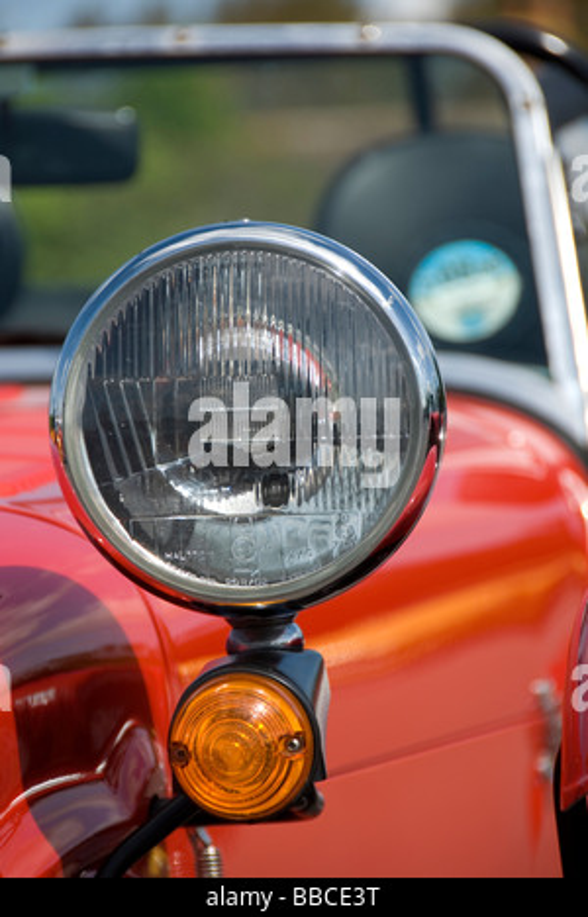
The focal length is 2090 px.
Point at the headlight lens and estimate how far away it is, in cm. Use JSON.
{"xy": [247, 416], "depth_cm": 103.8}
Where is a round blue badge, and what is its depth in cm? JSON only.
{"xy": [465, 290], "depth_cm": 168.8}
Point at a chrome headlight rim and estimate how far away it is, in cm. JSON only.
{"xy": [420, 422], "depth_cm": 102.9}
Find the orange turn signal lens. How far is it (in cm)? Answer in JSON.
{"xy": [242, 747], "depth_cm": 105.4}
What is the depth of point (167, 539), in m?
1.042
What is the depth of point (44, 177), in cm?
180.7
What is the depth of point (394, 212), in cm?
173.1
